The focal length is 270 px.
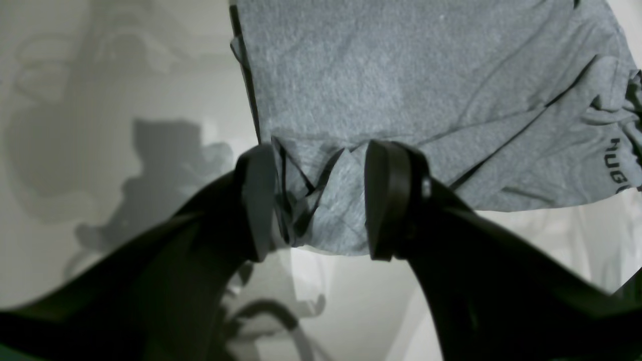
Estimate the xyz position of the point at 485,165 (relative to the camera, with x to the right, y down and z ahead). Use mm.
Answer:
(176, -19, 300)

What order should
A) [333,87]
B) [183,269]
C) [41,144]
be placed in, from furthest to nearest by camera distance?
[333,87] > [41,144] > [183,269]

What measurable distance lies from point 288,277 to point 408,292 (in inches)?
4.58

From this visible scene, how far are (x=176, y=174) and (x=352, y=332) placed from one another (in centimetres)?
20.1

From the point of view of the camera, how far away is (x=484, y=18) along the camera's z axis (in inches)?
12.96

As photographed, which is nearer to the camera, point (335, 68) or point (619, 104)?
point (335, 68)

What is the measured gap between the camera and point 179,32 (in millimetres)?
217

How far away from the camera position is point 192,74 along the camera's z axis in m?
0.218

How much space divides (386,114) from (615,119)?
1.196 feet

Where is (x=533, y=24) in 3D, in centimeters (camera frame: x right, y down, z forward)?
(27.3, -21.0, 35.4)

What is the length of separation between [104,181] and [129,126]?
0.145 ft

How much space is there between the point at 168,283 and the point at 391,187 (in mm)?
64

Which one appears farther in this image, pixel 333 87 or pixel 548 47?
pixel 548 47

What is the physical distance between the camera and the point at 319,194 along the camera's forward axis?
219mm

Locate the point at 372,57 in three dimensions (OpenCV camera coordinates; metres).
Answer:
(0.047, -0.127, 0.275)

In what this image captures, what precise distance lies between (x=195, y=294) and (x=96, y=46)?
0.747 feet

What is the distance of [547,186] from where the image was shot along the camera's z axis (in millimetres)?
330

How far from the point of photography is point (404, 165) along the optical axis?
0.085 m

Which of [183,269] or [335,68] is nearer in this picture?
[183,269]

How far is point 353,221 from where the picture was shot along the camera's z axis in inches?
9.25

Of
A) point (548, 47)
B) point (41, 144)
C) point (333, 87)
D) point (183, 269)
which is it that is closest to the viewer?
point (183, 269)

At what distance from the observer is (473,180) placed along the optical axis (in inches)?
11.32

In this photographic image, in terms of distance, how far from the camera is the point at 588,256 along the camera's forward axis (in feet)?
1.124
